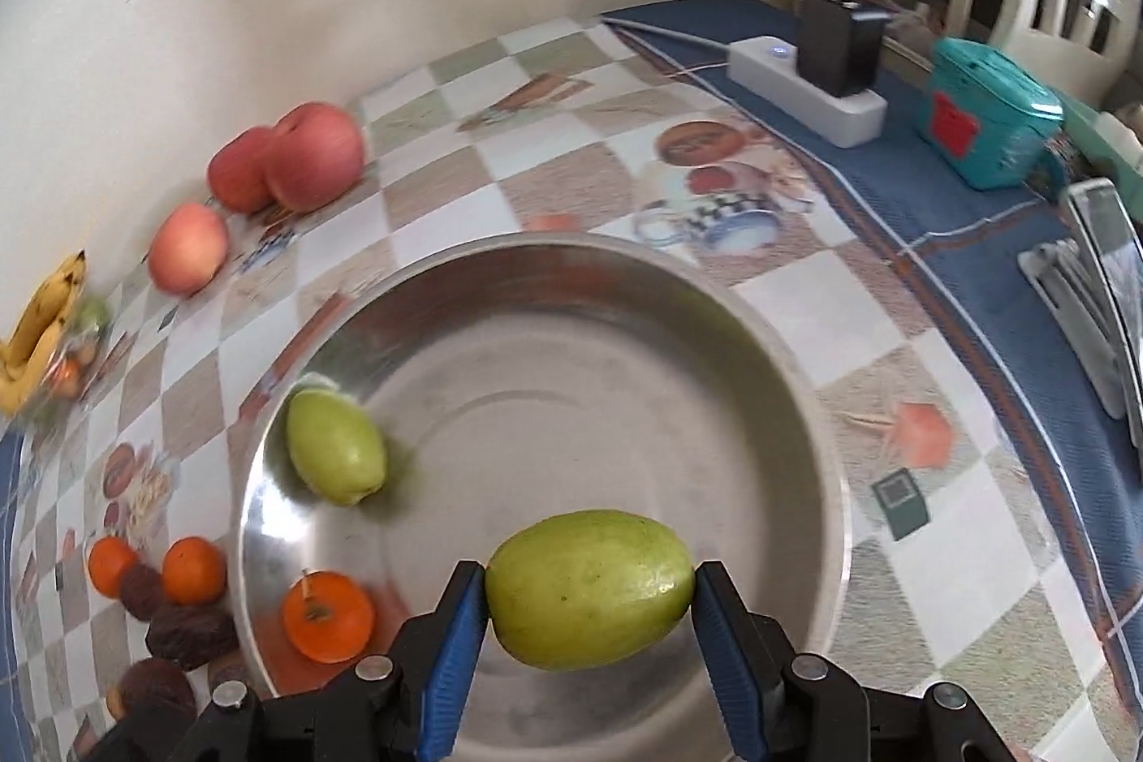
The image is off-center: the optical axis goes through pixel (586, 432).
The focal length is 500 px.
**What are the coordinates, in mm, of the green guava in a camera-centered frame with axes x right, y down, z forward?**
(1, 30, 101)

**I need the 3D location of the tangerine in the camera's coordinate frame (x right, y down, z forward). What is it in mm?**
(-93, 61, 154)

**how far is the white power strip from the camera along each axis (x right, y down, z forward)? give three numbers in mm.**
(137, -221, 227)

